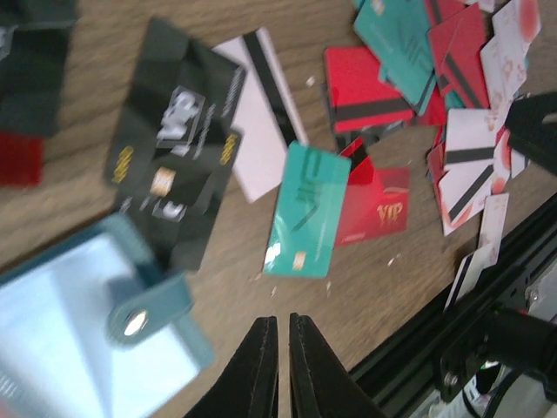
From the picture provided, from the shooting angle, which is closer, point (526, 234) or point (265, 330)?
point (265, 330)

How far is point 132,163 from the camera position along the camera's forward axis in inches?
6.51

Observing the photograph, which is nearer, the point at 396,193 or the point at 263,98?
the point at 263,98

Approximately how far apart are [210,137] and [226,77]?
3.4 cm

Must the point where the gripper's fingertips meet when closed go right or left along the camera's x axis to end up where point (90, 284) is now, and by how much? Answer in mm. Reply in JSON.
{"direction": "left", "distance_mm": 87}

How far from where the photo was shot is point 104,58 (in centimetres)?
15.3

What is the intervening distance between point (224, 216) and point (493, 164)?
30.9 cm

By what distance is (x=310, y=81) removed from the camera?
0.22 m

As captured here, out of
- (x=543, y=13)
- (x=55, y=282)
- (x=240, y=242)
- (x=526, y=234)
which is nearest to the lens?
(x=55, y=282)

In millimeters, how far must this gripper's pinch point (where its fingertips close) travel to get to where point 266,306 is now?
131

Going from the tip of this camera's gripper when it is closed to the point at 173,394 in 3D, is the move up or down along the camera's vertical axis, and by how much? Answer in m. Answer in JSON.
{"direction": "down", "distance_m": 0.064}

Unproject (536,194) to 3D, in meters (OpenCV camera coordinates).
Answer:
(0.333, -0.023, 0.441)

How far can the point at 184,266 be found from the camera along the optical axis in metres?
0.19

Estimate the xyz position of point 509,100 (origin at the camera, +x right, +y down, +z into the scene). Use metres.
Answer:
(0.241, -0.118, 0.357)

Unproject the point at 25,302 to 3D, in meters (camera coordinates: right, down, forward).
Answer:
(-0.107, 0.038, 0.141)

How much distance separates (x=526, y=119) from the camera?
163mm

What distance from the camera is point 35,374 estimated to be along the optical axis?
0.15 metres

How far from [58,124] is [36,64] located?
2.4 cm

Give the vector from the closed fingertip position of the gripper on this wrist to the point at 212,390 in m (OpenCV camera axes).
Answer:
(-0.012, -0.005, -0.038)

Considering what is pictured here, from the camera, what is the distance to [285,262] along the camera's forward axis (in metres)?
0.23

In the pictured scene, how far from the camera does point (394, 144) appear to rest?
10.65 inches

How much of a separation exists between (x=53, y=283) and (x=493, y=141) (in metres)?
0.39

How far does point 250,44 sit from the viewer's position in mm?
191

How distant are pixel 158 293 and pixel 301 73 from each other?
153 millimetres

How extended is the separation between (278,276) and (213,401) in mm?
172

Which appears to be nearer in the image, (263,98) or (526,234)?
(263,98)

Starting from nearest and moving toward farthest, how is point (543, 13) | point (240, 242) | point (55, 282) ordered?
1. point (55, 282)
2. point (240, 242)
3. point (543, 13)
